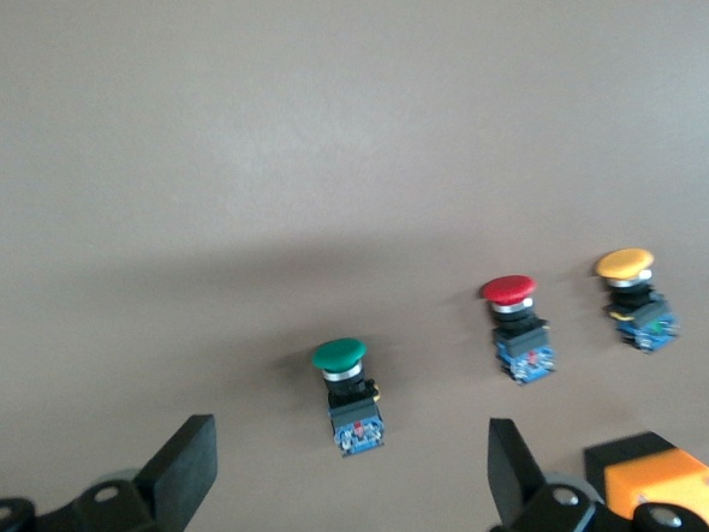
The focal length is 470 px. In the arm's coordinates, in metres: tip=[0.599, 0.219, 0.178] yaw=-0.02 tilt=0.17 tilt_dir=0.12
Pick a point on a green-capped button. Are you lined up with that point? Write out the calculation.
Green-capped button: pixel (338, 356)
Where the gripper would land: (329, 318)
Error right in the image ≈ 0.004 m
Error up in the image ≈ -0.022 m
Image right, in the arm's axes = (cos(yaw), sin(yaw)) = (cos(-0.02), sin(-0.02)) = (1.000, -0.020)
Image up, in the arm's axes = (-sin(yaw), cos(yaw)) = (0.020, 1.000)
Move = error right × image right + error up × image up = 0.004 × (1.000, -0.020) + (-0.022) × (0.020, 1.000) = (0.004, -0.022) m
Target = tip + move = (0.599, 0.219) + (0.004, -0.022) = (0.603, 0.197) m
Distance to move = √(0.004² + (-0.022)²) = 0.022 m
Lined up (within 0.02 m)? 0.022 ≥ 0.02, so no
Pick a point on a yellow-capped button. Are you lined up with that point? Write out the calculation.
Yellow-capped button: pixel (623, 264)
Where the gripper would land: (329, 318)
Error right in the image ≈ 0.229 m
Error up in the image ≈ 0.036 m
Image right, in the arm's axes = (cos(yaw), sin(yaw)) = (cos(-0.02), sin(-0.02)) = (1.000, -0.020)
Image up, in the arm's axes = (-sin(yaw), cos(yaw)) = (0.020, 1.000)
Move = error right × image right + error up × image up = 0.229 × (1.000, -0.020) + 0.036 × (0.020, 1.000) = (0.230, 0.031) m
Target = tip + move = (0.599, 0.219) + (0.230, 0.031) = (0.829, 0.250) m
Distance to move = √(0.230² + 0.031²) = 0.232 m
Lined up (within 0.02 m)? 0.232 ≥ 0.02, so no
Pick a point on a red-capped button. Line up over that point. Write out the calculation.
Red-capped button: pixel (508, 290)
Where the gripper would land: (329, 318)
Error right in the image ≈ 0.133 m
Error up in the image ≈ 0.020 m
Image right, in the arm's axes = (cos(yaw), sin(yaw)) = (cos(-0.02), sin(-0.02)) = (1.000, -0.020)
Image up, in the arm's axes = (-sin(yaw), cos(yaw)) = (0.020, 1.000)
Move = error right × image right + error up × image up = 0.133 × (1.000, -0.020) + 0.020 × (0.020, 1.000) = (0.133, 0.017) m
Target = tip + move = (0.599, 0.219) + (0.133, 0.017) = (0.732, 0.236) m
Distance to move = √(0.133² + 0.017²) = 0.134 m
Lined up to begin with (within 0.02 m)? 0.134 ≥ 0.02, so no
